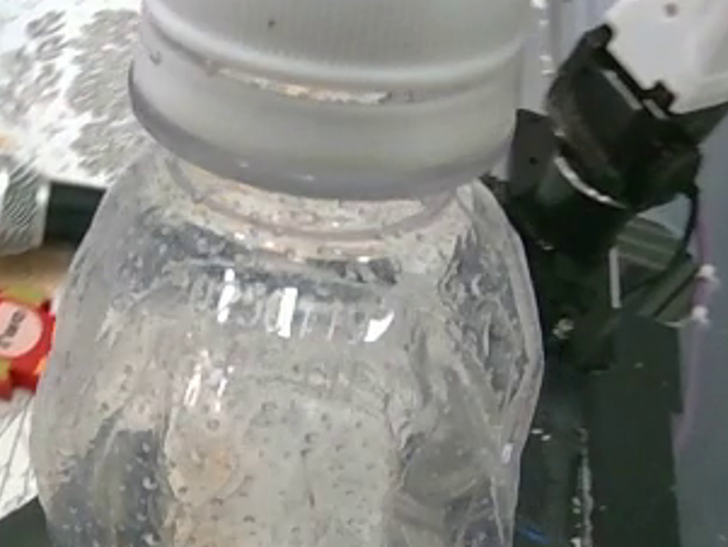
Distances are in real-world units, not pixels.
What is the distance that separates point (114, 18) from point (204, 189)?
58.7 cm

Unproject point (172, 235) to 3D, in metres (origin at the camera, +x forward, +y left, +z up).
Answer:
(0.078, 0.016, 0.003)

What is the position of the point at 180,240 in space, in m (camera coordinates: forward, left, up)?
(0.078, 0.015, 0.003)

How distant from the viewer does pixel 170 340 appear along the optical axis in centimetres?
7.7

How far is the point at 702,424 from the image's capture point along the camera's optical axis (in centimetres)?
56.8

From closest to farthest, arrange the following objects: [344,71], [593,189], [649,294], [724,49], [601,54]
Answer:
[344,71], [724,49], [601,54], [593,189], [649,294]

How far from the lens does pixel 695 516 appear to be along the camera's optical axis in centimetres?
52.5

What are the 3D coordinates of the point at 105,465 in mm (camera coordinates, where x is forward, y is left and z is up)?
(80, 22, -17)

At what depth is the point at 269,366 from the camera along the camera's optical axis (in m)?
0.08

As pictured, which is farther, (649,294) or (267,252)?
(649,294)

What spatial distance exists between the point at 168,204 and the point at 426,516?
35mm

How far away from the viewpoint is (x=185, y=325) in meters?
0.08

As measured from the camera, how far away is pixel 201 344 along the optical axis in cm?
7.6

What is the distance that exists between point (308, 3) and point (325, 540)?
0.04 metres

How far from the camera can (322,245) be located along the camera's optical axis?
7.6 centimetres

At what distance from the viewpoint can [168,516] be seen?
0.08 m

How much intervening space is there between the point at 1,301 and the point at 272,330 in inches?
16.07

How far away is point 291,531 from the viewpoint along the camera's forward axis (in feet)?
0.25

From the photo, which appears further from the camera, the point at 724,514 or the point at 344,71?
the point at 724,514

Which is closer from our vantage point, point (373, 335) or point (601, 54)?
point (373, 335)

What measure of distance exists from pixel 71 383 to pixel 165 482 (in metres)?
0.01

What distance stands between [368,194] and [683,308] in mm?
582

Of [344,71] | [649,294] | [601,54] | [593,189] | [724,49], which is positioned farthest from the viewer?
[649,294]
